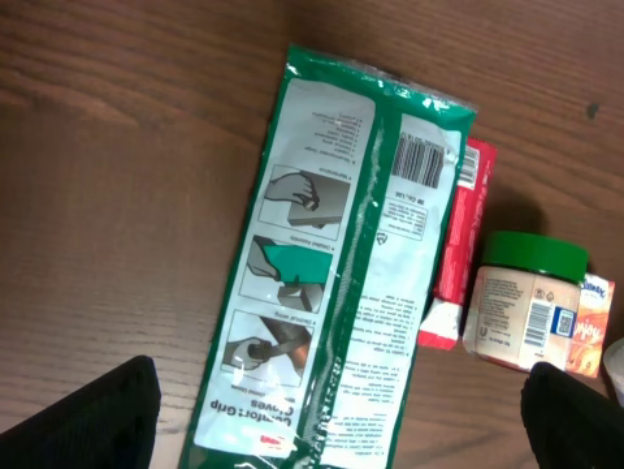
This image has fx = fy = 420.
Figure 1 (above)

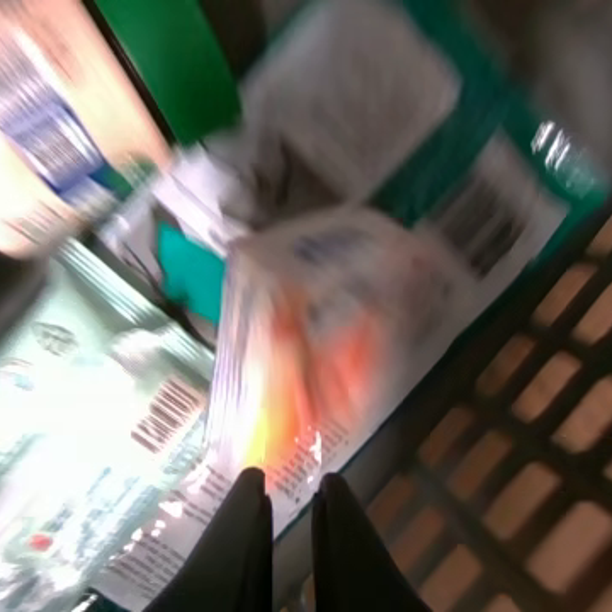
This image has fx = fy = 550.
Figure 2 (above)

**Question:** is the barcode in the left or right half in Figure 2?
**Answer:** left

